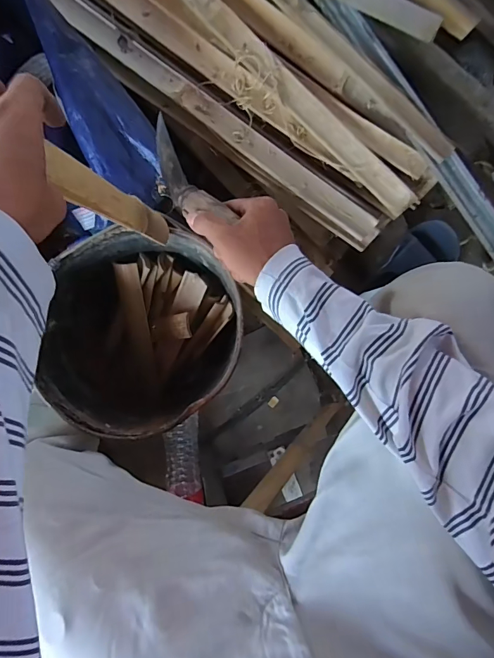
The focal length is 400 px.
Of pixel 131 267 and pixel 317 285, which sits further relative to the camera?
pixel 131 267

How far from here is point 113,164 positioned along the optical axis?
0.571 m

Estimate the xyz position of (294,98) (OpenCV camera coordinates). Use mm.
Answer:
(79, -387, 669)

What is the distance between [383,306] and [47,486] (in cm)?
42.2

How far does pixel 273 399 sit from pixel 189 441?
20.6cm

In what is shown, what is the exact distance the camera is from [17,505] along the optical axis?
0.211 metres

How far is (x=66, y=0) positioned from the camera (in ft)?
2.294

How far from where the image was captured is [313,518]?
40.0 centimetres

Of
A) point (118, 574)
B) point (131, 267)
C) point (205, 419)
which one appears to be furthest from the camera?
point (205, 419)

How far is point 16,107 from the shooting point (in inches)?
9.22

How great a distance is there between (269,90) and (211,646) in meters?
0.758

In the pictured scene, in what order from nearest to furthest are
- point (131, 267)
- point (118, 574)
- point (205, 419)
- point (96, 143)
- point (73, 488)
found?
point (118, 574) → point (73, 488) → point (96, 143) → point (131, 267) → point (205, 419)

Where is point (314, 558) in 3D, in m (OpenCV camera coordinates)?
(0.065, 0.222, 0.387)

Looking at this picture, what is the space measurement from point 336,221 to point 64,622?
62.6 cm

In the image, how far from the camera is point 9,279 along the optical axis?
0.217 meters

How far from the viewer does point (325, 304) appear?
346mm

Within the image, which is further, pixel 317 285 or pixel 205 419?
pixel 205 419

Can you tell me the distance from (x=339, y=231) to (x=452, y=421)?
0.443 m

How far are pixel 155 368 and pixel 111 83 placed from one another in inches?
18.45

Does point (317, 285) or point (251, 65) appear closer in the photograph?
point (317, 285)

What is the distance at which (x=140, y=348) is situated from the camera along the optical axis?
735 mm

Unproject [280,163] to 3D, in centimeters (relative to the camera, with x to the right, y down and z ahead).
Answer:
(5.6, -27.8, 67.0)

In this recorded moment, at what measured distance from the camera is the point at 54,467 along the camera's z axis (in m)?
0.476
